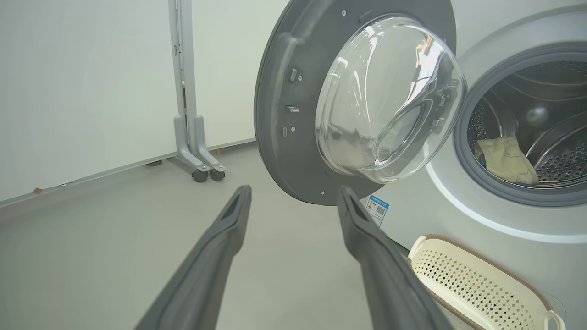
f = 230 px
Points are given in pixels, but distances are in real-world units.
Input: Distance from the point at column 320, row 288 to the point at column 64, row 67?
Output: About 0.978m.
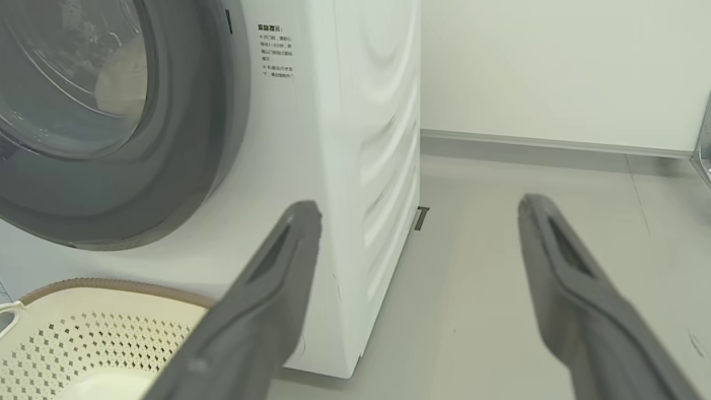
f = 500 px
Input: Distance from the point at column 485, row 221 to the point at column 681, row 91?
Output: About 0.499m.
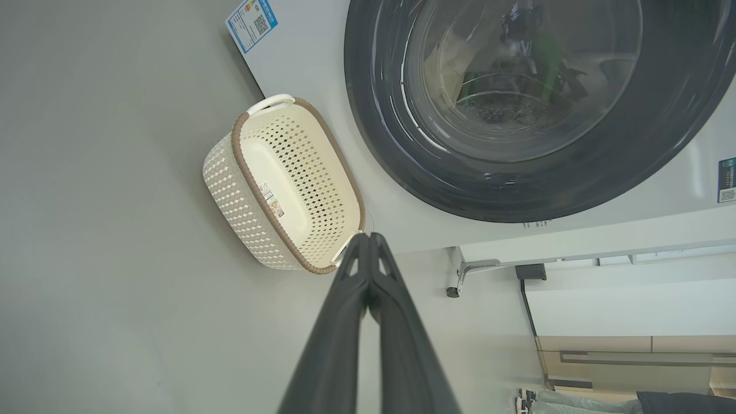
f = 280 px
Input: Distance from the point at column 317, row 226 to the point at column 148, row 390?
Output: About 0.376m.
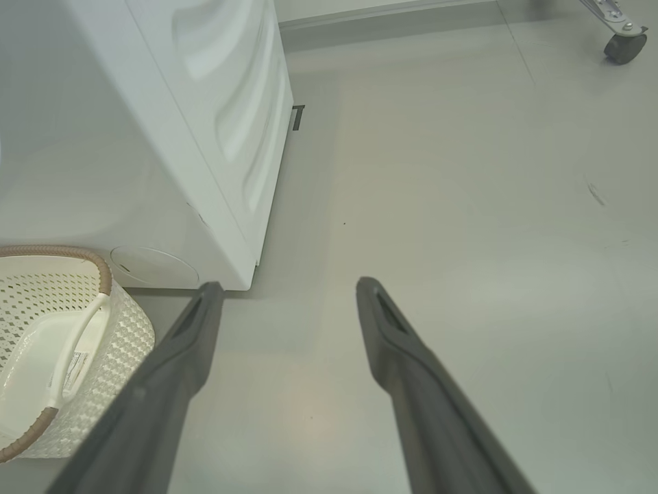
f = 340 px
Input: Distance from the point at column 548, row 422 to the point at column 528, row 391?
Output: About 0.031m.
